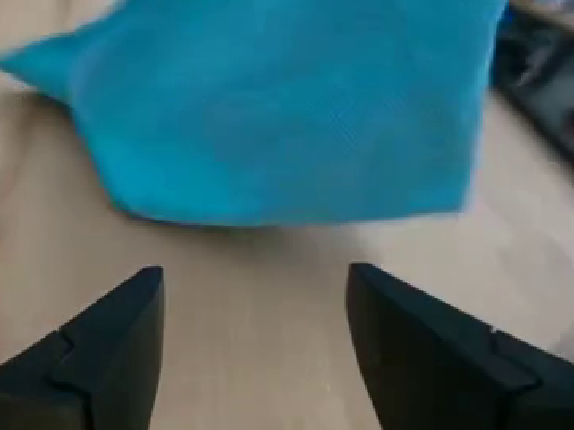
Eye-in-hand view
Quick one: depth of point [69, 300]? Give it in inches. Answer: The depth is 7.3 inches.
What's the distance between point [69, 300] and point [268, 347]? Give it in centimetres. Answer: Estimated: 8.3 centimetres.
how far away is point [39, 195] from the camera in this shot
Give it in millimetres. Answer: 214 millimetres.
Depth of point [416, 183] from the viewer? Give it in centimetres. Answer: Around 21.1 centimetres.
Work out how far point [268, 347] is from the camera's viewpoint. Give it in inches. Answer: That's 8.5 inches.
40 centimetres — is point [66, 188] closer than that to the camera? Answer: Yes
